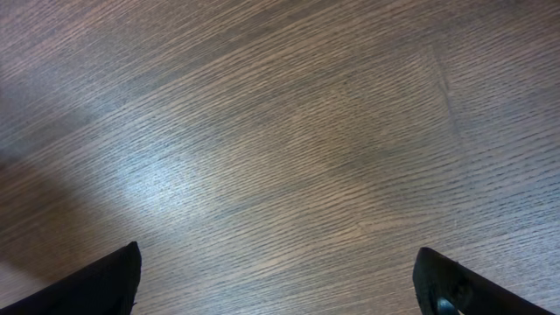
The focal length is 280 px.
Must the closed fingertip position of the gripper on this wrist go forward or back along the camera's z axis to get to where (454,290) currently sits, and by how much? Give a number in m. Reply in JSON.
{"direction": "back", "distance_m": 0.021}

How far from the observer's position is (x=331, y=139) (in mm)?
183

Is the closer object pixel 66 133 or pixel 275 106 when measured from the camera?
pixel 275 106

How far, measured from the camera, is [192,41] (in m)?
0.185

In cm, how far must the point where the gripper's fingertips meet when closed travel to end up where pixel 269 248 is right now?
10.9

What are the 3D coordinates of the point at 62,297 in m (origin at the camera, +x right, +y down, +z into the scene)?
(-0.047, 0.031, 0.062)

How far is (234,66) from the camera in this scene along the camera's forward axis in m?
0.184

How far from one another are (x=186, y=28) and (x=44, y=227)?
0.629 ft

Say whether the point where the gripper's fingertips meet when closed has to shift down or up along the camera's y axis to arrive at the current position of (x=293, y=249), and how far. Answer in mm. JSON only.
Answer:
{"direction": "down", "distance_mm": 30}

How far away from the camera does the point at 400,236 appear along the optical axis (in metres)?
0.186

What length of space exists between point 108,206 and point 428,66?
23.9 centimetres

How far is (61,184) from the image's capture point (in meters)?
0.215

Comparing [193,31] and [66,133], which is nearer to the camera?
[193,31]

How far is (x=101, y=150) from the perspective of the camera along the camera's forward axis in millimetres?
206

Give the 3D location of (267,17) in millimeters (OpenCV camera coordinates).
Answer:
(-6, -87, 176)

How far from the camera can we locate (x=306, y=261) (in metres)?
0.198

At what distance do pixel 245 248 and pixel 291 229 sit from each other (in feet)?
0.121

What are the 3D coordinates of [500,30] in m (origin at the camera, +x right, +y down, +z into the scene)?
(0.128, -0.072, 0.161)

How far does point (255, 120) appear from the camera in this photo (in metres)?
0.187

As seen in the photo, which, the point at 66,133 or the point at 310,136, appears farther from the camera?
the point at 66,133

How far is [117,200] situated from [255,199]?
0.105m

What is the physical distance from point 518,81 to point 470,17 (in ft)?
0.153

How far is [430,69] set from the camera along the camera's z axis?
16.9 cm

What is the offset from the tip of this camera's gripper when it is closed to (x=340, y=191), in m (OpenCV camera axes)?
(0.042, -0.012, 0.092)

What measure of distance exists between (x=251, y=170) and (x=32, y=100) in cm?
17.1
